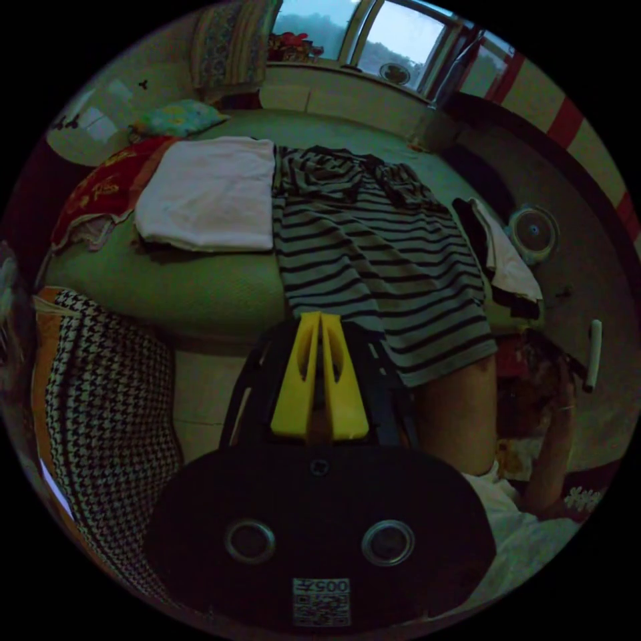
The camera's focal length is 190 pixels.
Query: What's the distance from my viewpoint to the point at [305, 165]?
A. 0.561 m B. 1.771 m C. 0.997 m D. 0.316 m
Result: A
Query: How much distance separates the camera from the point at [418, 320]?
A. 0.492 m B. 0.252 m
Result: A
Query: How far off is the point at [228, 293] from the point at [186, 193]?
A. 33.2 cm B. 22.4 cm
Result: A
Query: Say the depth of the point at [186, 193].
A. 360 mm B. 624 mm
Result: A
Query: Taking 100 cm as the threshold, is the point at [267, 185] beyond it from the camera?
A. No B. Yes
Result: A
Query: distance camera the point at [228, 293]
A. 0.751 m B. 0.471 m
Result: B
